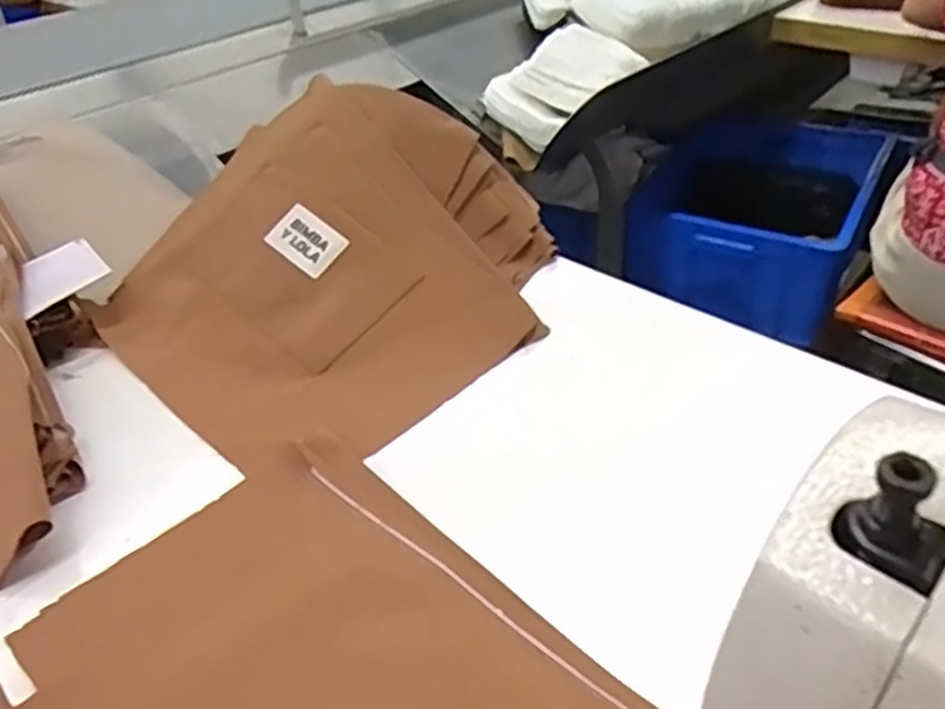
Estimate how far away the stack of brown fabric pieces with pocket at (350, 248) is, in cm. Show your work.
Edges: (477, 134), (189, 425)
Actual size ≈ 32.2 cm
Size in the image = √((477 - 189)² + (425 - 134)²) = 409 px
Focal length ≈ 780 px
Depth = focal length × actual size / size in the image = 780 × 32.2 / 409 = 61.4 cm
